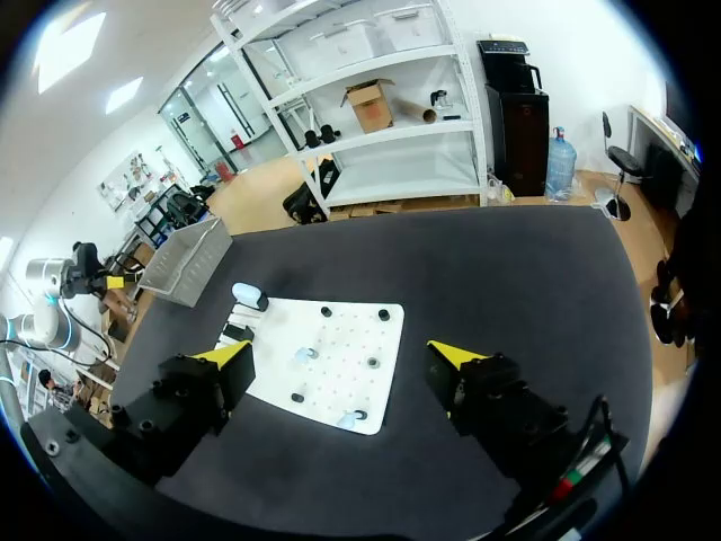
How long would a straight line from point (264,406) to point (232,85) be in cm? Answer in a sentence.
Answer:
The distance is about 408.6 cm.
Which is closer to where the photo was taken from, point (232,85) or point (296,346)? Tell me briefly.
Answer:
Point (296,346), by the look of it.
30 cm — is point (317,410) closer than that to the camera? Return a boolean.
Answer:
True
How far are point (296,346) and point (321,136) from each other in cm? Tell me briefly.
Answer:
Close to 138.1 cm.
